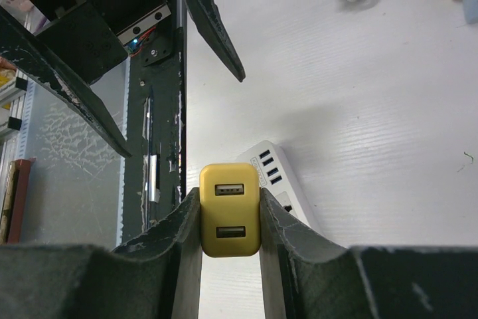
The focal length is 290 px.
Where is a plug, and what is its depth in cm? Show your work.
Pixel: (230, 235)
Edge pixels: (228, 163), (230, 256)
Apparent span = √((230 − 228)² + (256 − 163)²) = 93 px
Real span ≈ 3.9 cm
Distance = focal length × real span / apparent span = 290 × 3.9 / 93 = 12.2 cm
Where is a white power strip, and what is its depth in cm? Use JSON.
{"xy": [265, 156], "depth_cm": 30.3}
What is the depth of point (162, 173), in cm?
41.6
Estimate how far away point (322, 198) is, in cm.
29.4
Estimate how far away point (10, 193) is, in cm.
56.8
